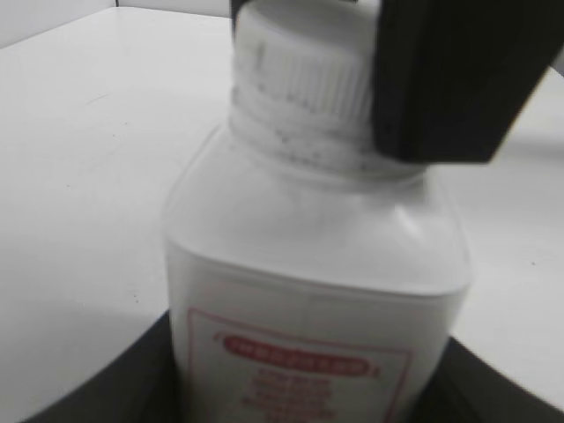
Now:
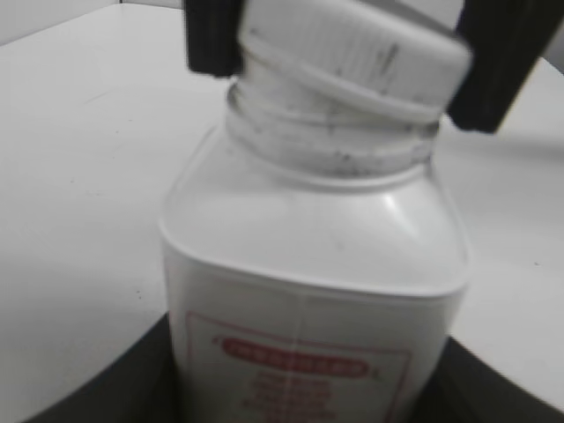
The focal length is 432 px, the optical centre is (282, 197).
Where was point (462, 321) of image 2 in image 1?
[462, 321]
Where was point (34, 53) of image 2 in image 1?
[31, 57]
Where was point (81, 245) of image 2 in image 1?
[77, 249]
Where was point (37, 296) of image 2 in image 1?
[32, 301]
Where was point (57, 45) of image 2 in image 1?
[54, 49]
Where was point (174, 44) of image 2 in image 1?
[172, 47]
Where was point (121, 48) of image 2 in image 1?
[118, 51]
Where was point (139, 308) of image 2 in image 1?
[136, 312]
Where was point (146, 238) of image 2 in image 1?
[143, 241]
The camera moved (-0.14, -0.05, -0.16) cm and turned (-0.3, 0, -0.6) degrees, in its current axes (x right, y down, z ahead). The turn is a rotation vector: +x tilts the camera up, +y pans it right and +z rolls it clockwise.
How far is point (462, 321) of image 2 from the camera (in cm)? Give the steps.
In image 1: (462, 321)
Lens distortion: small
Without the rotation = (462, 321) rotated by (0.3, 0, 0.6) degrees = (460, 320)
Parallax in x = 460 - 462 = -2 px, too small to triangulate
Depth ≈ 19.3 cm
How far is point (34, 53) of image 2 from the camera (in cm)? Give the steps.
In image 1: (31, 57)
Lens distortion: small
Without the rotation = (31, 57) rotated by (0.3, 0, 0.6) degrees = (32, 52)
Parallax in x = 32 - 34 = -2 px, too small to triangulate
Depth ≈ 44.3 cm
